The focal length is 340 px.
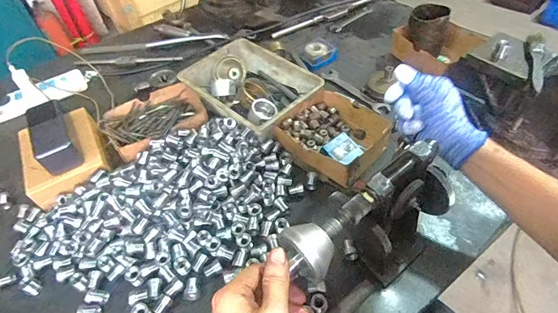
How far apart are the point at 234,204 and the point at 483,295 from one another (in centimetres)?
87.7

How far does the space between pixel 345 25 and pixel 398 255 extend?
0.643 metres

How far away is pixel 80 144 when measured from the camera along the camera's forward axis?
589 millimetres

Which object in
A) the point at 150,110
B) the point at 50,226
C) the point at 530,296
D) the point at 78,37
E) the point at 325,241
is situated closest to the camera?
the point at 325,241

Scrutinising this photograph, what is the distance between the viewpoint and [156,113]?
671 millimetres

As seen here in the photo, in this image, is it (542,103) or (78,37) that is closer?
(542,103)

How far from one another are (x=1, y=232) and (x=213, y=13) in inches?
28.75

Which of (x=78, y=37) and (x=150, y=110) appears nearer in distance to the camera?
(x=150, y=110)

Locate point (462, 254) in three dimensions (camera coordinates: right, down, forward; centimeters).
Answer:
(24.8, 13.2, 46.4)

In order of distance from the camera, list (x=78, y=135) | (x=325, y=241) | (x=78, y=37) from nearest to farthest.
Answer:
(x=325, y=241) → (x=78, y=135) → (x=78, y=37)

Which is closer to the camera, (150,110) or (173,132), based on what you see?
(173,132)

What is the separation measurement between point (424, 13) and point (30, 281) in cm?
85.2

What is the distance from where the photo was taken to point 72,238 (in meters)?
0.502

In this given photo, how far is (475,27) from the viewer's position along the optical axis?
2.312 metres

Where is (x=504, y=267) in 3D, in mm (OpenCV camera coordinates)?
(671, 330, 1019)

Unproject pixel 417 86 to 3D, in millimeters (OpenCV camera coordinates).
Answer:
(166, -84, 412)

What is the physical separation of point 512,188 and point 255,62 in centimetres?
52.9

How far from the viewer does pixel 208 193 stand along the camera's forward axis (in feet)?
1.698

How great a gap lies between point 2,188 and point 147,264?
34.8 centimetres

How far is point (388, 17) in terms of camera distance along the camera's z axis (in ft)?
2.920

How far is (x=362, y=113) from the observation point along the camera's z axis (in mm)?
607

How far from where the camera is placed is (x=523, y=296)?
3.162ft

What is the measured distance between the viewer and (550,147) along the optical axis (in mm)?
546
